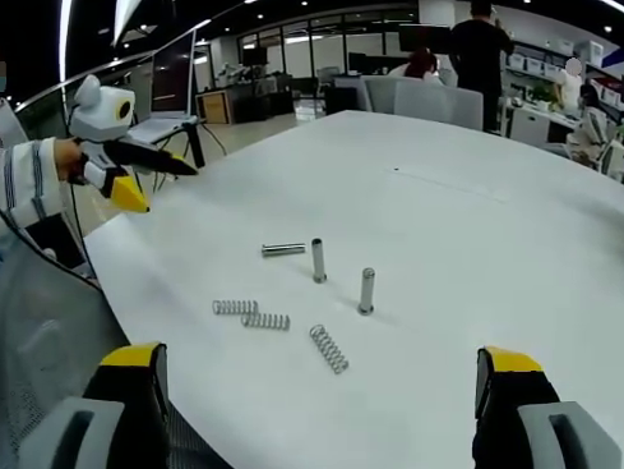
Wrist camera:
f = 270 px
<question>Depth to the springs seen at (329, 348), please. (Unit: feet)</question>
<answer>0.8</answer>
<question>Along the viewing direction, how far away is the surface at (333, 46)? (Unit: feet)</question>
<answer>16.1</answer>
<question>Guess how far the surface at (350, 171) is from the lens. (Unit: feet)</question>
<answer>1.9</answer>
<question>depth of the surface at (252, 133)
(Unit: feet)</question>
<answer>12.9</answer>
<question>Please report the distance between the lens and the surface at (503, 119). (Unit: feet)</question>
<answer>7.1</answer>
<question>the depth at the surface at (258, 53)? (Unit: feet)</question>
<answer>14.0</answer>
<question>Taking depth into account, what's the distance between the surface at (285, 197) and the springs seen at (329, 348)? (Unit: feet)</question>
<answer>1.1</answer>
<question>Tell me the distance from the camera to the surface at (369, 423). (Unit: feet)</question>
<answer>0.6</answer>
